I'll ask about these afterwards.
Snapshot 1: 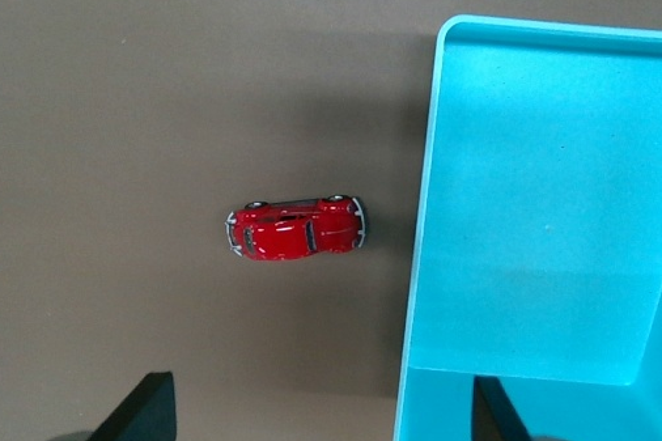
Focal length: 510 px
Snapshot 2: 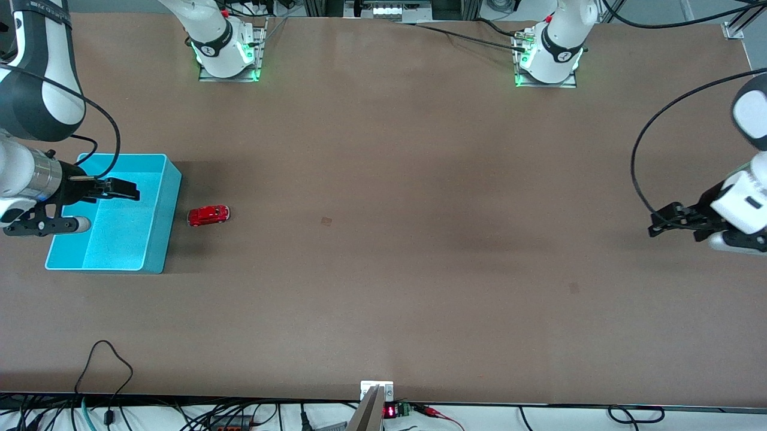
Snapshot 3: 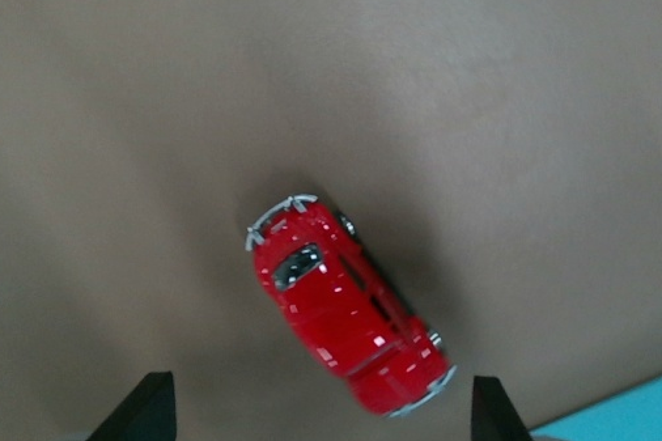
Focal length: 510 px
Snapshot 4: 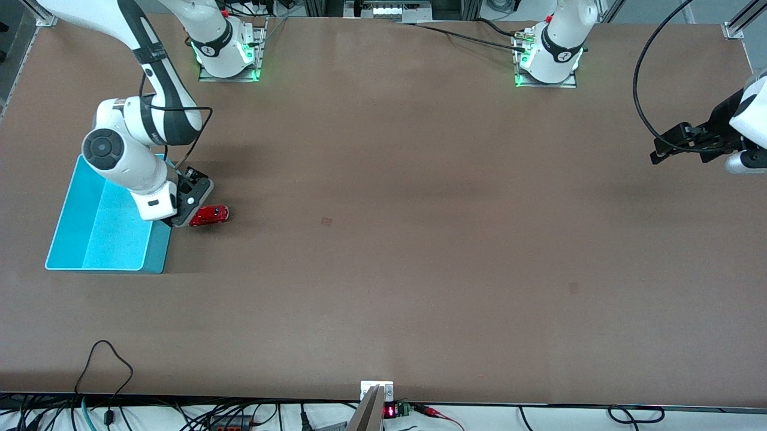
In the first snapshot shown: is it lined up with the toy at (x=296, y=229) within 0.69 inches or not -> nope
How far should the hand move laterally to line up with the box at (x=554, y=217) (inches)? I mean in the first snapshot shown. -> right by 7 inches
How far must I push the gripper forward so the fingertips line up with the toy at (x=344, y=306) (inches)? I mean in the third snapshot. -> 2 inches
